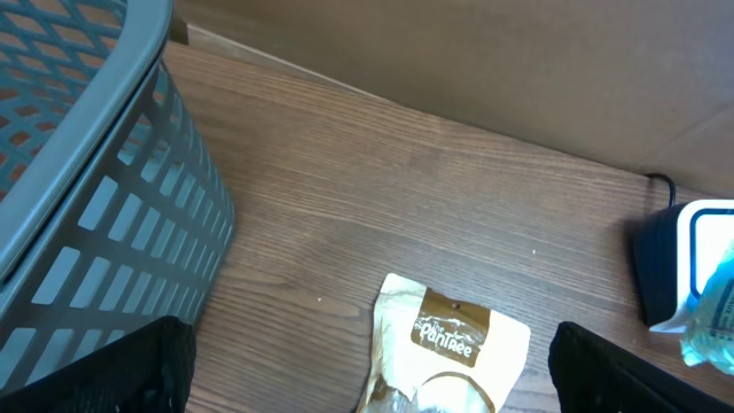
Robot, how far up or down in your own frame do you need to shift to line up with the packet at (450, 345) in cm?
20.6 centimetres down
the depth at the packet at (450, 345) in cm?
36.0 centimetres
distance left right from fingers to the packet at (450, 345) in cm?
8.0 centimetres right
